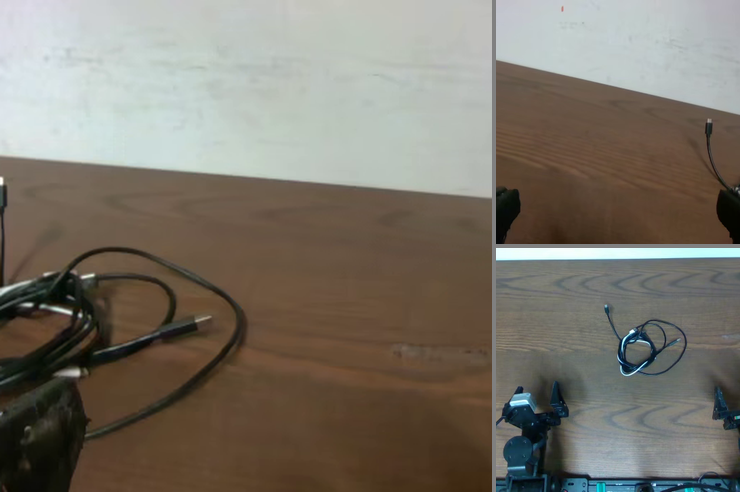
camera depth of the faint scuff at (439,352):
351 mm
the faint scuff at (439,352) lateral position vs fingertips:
right by 100 mm
